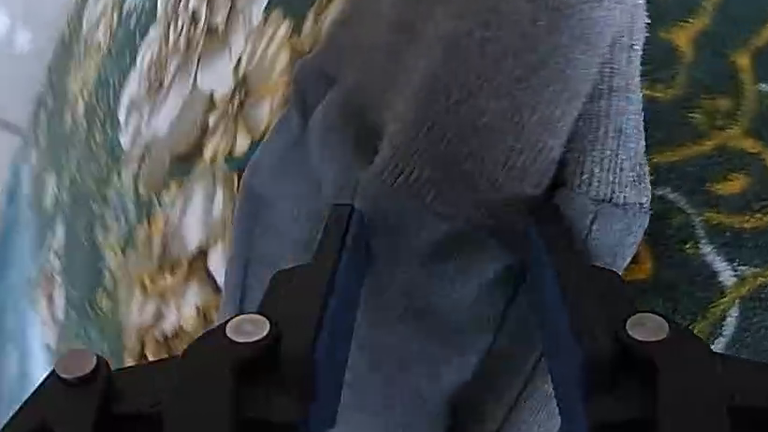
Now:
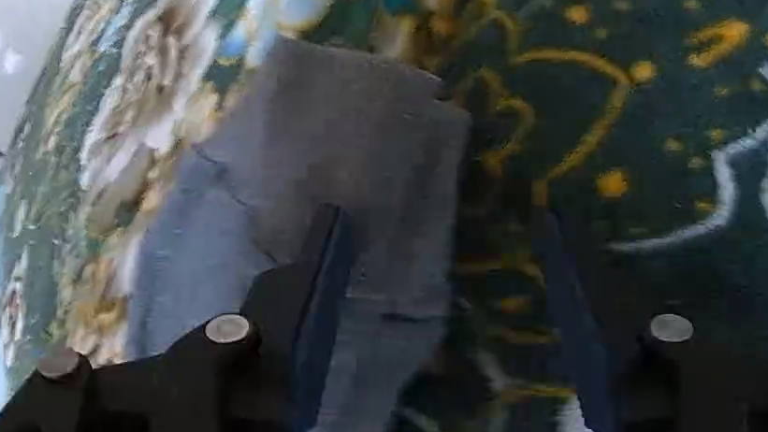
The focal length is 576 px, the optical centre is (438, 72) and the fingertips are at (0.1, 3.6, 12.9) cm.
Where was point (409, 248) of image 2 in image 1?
[589, 144]
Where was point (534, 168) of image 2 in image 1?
[733, 40]
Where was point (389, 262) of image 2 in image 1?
[566, 164]
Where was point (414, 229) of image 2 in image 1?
[594, 122]
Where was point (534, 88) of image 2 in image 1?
out of view
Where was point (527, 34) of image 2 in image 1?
out of view
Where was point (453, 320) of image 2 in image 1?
[656, 216]
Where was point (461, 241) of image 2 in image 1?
[654, 128]
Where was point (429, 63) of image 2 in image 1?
out of view
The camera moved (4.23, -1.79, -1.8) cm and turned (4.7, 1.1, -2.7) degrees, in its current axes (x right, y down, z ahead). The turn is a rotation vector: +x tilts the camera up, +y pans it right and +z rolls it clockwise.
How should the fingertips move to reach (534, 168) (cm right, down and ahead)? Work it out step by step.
In image 1: (733, 40)
Lens distortion: too large to triangulate
Depth ≈ 13.9 cm
Right of the camera = (x - centre x) × depth / focal length = (534 - 438) × 13.9 / 576 = 2.3 cm
Down from the camera = (y - centre y) × depth / focal length = (168 - 72) × 13.9 / 576 = 2.3 cm
From the fingertips = (right, down, depth) - fingertips = (2.3, 2.3, 13.9) - (0.1, 3.6, 12.9) = (2.2, -1.3, 1.0) cm
Between the fingers? maybe
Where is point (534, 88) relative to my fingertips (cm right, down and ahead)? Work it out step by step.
In image 1: out of view, so can't triangulate
Depth ≈ 15.0 cm
Right of the camera = (x - centre x) × depth / focal length = (534 - 438) × 15.0 / 576 = 2.5 cm
Down from the camera = (y - centre y) × depth / focal length = (88 - 72) × 15.0 / 576 = 0.4 cm
From the fingertips = (right, down, depth) - fingertips = (2.5, 0.4, 15.0) - (0.1, 3.6, 12.9) = (2.4, -3.2, 2.1) cm
Between the fingers? no
